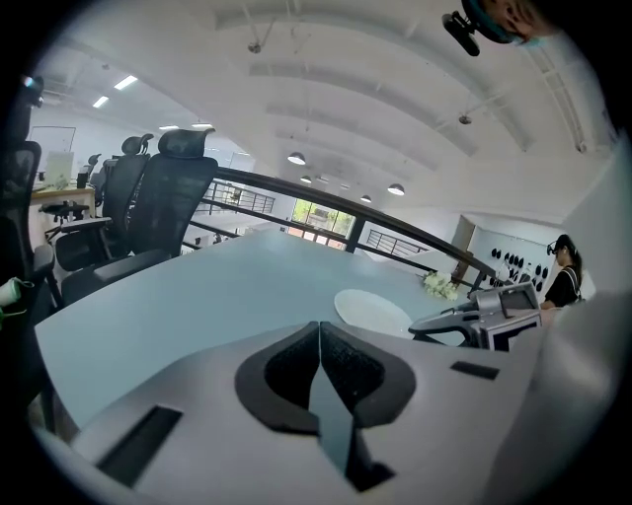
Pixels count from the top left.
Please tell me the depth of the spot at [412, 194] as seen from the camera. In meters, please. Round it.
From the look of it, the spot at [412, 194] is 4.6 m from the camera.
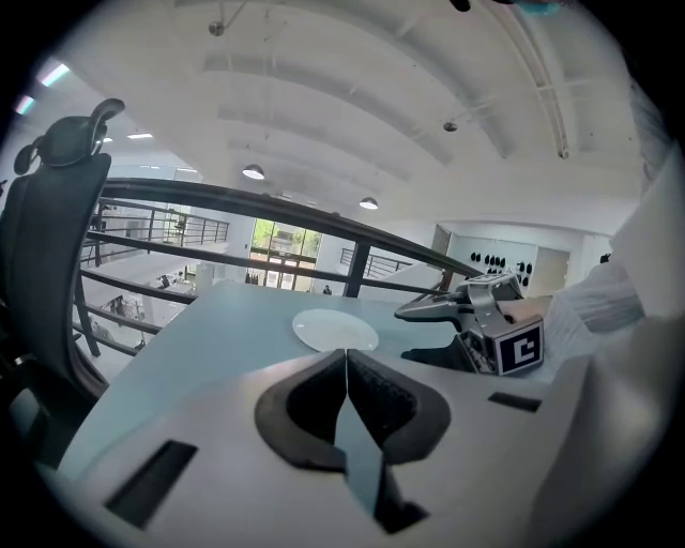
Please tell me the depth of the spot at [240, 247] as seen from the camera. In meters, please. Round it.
From the look of it, the spot at [240, 247] is 5.7 m from the camera.
